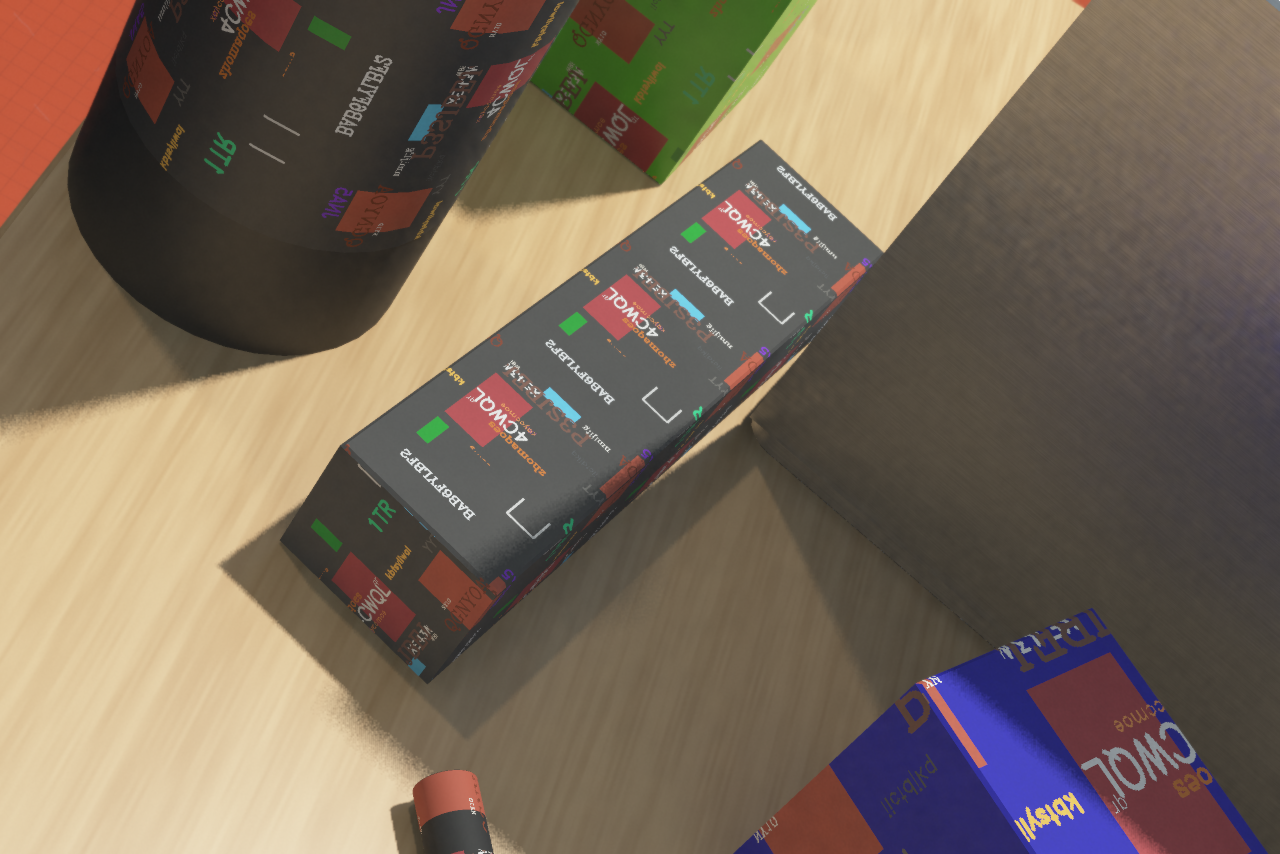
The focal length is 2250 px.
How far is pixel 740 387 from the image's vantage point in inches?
22.61

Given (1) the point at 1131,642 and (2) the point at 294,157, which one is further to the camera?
(1) the point at 1131,642

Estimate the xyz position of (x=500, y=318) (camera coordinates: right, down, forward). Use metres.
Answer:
(-0.037, -0.029, 0.592)

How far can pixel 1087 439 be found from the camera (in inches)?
20.65

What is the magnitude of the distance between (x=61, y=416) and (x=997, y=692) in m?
0.216

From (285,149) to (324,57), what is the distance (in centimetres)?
2.8

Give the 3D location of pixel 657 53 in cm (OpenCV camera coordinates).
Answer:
(0.5, -10.5, 63.1)

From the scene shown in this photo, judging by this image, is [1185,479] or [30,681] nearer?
[30,681]

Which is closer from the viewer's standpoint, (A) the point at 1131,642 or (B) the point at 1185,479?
(B) the point at 1185,479

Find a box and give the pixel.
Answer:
(574, 409)

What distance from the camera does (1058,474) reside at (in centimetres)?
54.0

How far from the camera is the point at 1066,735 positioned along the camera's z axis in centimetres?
46.2

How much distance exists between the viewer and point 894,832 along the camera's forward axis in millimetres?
464

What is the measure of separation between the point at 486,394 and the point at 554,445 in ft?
0.064

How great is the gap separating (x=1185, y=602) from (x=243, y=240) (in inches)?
9.43

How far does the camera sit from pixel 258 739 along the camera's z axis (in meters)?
0.481

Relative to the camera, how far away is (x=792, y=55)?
2.388ft

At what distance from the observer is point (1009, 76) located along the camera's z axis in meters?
0.782
